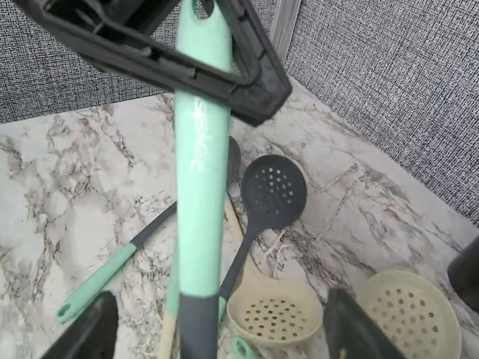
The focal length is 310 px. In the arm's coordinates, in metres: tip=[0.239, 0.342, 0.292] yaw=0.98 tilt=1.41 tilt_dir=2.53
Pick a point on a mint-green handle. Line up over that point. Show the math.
Mint-green handle: pixel (94, 281)
Where the gripper would land: (220, 330)
Gap right in the image ≈ -0.122 m
Gap up in the image ≈ 0.153 m
Image right, in the arm's axes = (cos(yaw), sin(yaw)) = (cos(0.98), sin(0.98)) = (0.557, 0.830)
Image up, in the arm's axes = (-sin(yaw), cos(yaw)) = (-0.830, 0.557)
Move = gap right × image right + gap up × image up = -0.122 × (0.557, 0.830) + 0.153 × (-0.830, 0.557) = (-0.195, -0.016) m
New position = tip + move = (0.239, 0.342) + (-0.195, -0.016) = (0.044, 0.326) m
Length of the move = √((-0.195)² + (-0.016)²) = 0.196 m
Lined up before moving (within 0.02 m)? 0.196 ≥ 0.02, so no
